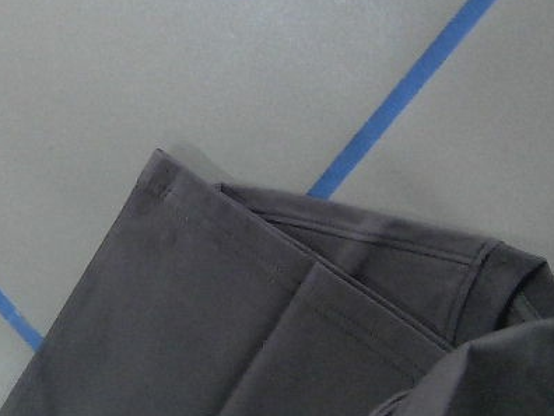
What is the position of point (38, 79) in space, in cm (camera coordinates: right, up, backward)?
(-13.8, 7.5, -37.4)

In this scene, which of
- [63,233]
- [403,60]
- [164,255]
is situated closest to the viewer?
[403,60]

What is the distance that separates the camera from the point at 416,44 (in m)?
0.31

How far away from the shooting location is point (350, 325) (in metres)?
0.30

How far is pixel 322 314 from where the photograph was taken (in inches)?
12.07

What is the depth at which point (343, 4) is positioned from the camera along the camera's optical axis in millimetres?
321

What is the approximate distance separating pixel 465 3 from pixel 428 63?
0.03 m

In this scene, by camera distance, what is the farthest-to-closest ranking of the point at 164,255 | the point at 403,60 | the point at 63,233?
the point at 63,233, the point at 164,255, the point at 403,60

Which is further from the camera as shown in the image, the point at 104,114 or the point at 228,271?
the point at 104,114

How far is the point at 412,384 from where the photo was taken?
293 mm

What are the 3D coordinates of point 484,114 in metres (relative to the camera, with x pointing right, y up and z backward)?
(0.094, 0.042, -0.297)

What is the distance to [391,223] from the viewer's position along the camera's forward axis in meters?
0.30

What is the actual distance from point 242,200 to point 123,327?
0.10 metres

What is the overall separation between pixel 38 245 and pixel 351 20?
0.21 m

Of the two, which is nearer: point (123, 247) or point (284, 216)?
point (284, 216)

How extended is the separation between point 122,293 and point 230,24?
15.3cm

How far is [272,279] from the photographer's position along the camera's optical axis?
317 mm

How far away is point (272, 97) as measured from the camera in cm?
32.9

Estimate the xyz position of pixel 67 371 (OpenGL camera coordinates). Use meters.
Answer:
(-0.117, -0.091, -0.355)

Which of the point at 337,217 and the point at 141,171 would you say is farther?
the point at 141,171

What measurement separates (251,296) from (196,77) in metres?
0.12

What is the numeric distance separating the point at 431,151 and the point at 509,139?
0.112 feet

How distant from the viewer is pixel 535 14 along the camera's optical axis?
0.963ft
